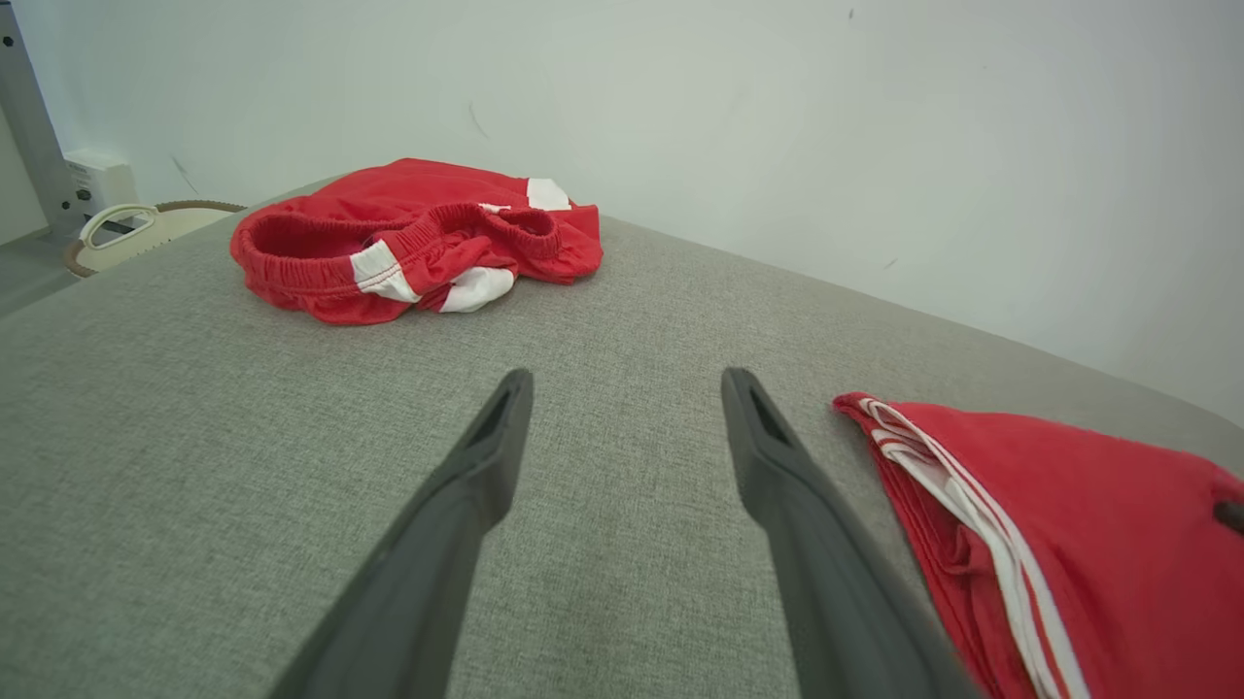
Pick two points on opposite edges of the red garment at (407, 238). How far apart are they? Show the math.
Real size ≈ 23.0 cm
Edge pixels: (236, 260), (598, 214)
Size in the image = √((598 − 236)² + (260 − 214)²) = 365 px
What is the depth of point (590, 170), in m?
0.592
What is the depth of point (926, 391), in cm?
29.6
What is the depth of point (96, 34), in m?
0.579
